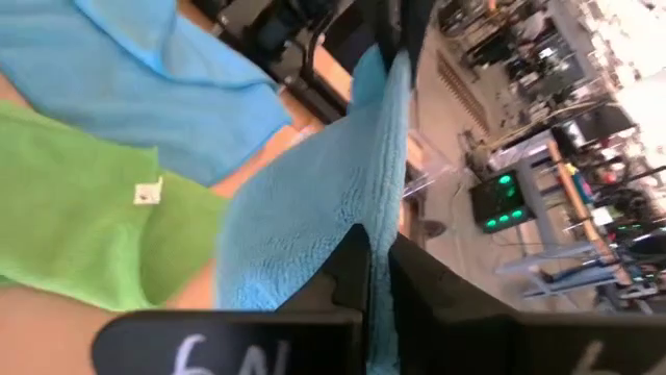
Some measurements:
(1) How far is the point at [640, 167] located from the point at [530, 64]? Use metres. Reply in plain English.
Solution: Straight line: 2.06 metres.
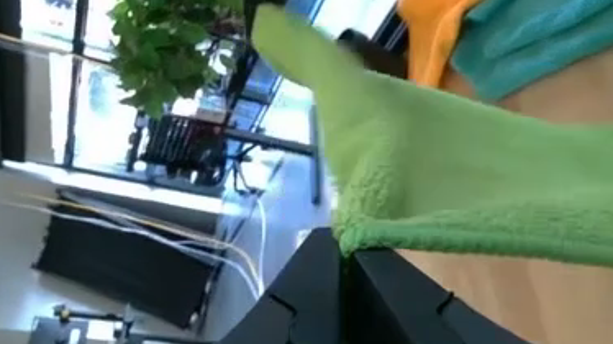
(2) How far is the point at [23, 156] located from the point at [86, 49]? Use metres. Reply in plain English.
Solution: Straight line: 1.38 metres.
